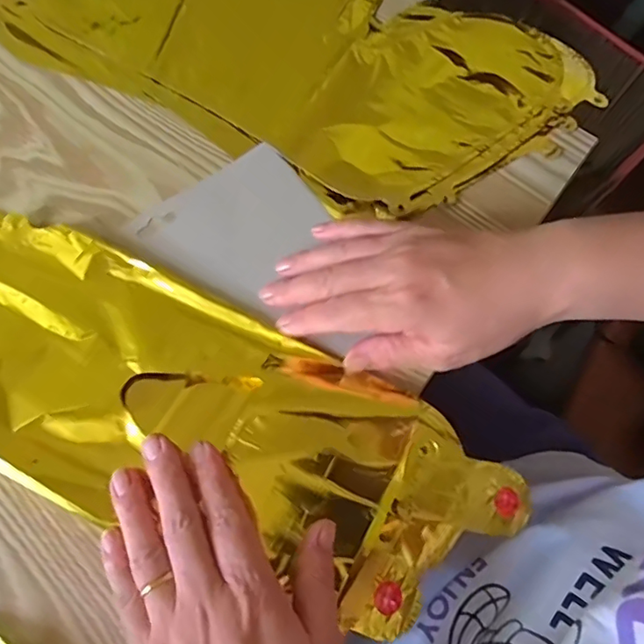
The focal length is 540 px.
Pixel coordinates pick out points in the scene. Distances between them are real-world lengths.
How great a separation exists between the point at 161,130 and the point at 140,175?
4.1 centimetres

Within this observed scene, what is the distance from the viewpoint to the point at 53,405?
0.959 ft

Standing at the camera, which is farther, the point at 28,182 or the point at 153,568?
the point at 28,182

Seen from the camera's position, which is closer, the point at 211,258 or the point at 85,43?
the point at 211,258

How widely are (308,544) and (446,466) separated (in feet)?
0.29

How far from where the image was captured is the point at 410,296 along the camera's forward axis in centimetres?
27.3

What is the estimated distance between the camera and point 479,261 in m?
0.28

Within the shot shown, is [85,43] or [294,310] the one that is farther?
[85,43]

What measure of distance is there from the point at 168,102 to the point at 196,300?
0.534ft

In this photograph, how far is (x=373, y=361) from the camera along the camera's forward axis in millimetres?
304

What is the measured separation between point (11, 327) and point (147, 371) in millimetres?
87

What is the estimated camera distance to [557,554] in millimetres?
319

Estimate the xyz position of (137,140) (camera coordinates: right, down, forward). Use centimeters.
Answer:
(-13.0, -12.7, 37.5)

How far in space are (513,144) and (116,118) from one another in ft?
0.94

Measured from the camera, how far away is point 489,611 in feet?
1.07

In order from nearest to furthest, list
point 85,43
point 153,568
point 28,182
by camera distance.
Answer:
point 153,568
point 28,182
point 85,43

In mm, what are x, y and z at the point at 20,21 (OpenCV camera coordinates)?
(-232, -231, 409)

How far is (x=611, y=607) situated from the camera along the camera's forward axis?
0.721 feet

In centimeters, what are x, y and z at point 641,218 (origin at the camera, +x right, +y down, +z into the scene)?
(17.4, -5.6, 29.9)

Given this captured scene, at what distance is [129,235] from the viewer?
343 mm

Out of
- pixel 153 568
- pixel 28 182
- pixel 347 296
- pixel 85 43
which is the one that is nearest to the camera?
pixel 153 568

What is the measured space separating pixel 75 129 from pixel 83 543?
0.895 ft

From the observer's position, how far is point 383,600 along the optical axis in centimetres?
27.5
